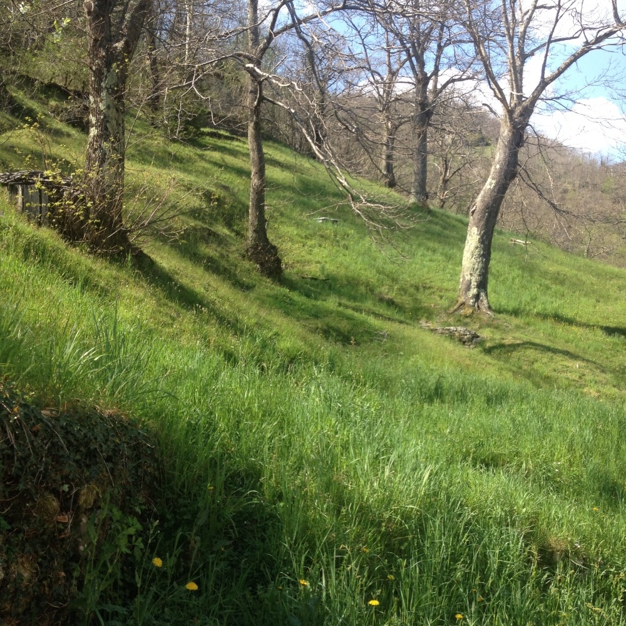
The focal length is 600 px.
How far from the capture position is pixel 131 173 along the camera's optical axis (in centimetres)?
1446

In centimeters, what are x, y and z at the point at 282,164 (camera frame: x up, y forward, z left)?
(633, 2580, 130)

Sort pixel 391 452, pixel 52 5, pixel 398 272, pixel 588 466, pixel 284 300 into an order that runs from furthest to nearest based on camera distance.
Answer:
pixel 398 272
pixel 284 300
pixel 52 5
pixel 588 466
pixel 391 452

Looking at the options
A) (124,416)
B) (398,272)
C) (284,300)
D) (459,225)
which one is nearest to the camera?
(124,416)

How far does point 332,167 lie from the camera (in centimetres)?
1001

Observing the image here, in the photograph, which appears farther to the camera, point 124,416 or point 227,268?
point 227,268

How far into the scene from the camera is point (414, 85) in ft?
34.6

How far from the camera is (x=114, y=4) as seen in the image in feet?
32.4

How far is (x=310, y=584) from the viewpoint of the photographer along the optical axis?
329cm

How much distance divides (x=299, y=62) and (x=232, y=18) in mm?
1724

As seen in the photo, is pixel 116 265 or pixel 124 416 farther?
pixel 116 265

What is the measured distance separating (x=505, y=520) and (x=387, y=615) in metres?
1.50

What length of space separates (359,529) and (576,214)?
16282mm

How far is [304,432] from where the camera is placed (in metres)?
4.70

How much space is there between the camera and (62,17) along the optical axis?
11.9 metres

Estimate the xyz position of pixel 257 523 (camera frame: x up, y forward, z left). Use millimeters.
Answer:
(-1273, 3646, 335)

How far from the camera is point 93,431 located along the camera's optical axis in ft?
9.99

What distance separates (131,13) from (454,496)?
9.92 metres

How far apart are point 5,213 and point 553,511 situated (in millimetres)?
7311

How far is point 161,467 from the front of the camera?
11.7 ft

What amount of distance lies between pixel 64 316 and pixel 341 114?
8810 mm

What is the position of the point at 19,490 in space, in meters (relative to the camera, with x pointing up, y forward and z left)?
(-0.77, 2.63, 1.28)

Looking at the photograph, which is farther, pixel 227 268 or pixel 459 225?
pixel 459 225
